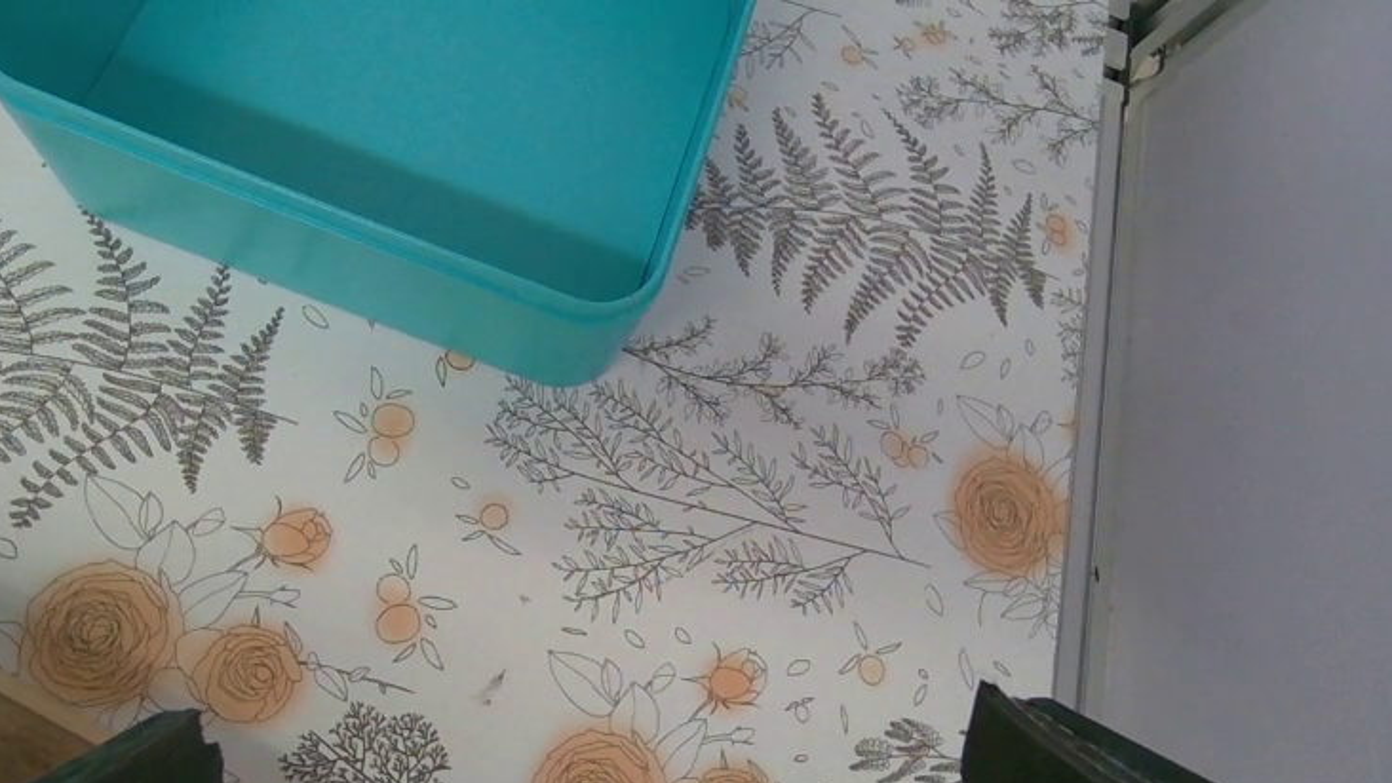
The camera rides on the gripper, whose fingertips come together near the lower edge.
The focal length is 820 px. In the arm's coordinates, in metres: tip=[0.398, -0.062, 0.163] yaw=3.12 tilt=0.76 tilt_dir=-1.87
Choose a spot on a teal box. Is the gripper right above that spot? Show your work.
Teal box: at (411, 143)
Spot straight below the gripper: (488, 720)
Gap right in the picture ≈ -0.032 m
Gap up in the picture ≈ 0.184 m
Picture right, in the arm's axes = (cos(yaw), sin(yaw)) = (cos(3.12), sin(3.12)) = (-1.000, 0.022)
Picture up, in the arm's axes = (-sin(yaw), cos(yaw)) = (-0.022, -1.000)
Move = gap right · picture right + gap up · picture up = -0.032 · (-1.000, 0.022) + 0.184 · (-0.022, -1.000) = (0.028, -0.185) m
Goal = tip + move = (0.398, -0.062) + (0.028, -0.185) = (0.426, -0.247) m
Distance to move = √(0.028² + (-0.185)²) = 0.187 m
Lined up (within 0.02 m)? 0.187 ≥ 0.02, so no
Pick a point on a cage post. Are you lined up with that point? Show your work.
Cage post: at (1115, 343)
Spot straight below the gripper: (488, 720)
Gap right in the picture ≈ 0.262 m
Gap up in the picture ≈ 0.149 m
Picture right, in the arm's axes = (cos(yaw), sin(yaw)) = (cos(3.12), sin(3.12)) = (-1.000, 0.022)
Picture up, in the arm's axes = (-sin(yaw), cos(yaw)) = (-0.022, -1.000)
Move = gap right · picture right + gap up · picture up = 0.262 · (-1.000, 0.022) + 0.149 · (-0.022, -1.000) = (-0.265, -0.143) m
Goal = tip + move = (0.398, -0.062) + (-0.265, -0.143) = (0.133, -0.205) m
Distance to move = √((-0.265)² + (-0.143)²) = 0.301 m
Lined up (within 0.02 m)? 0.301 ≥ 0.02, so no
